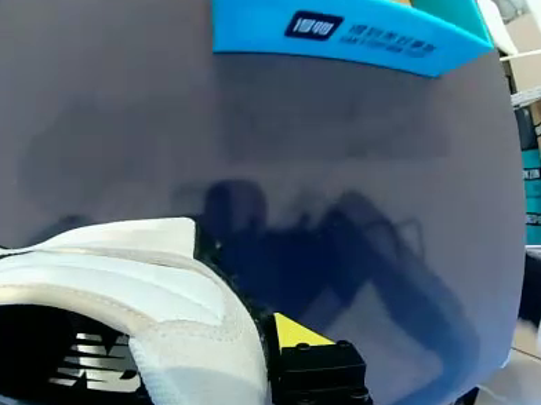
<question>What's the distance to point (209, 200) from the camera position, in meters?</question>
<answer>That's 0.32 meters.</answer>
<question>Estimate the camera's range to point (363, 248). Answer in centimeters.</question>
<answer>Depth: 36 centimeters.</answer>
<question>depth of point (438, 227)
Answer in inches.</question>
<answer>It's 16 inches away.</answer>
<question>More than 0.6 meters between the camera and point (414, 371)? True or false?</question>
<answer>False.</answer>
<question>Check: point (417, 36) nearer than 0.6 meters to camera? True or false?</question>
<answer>True.</answer>
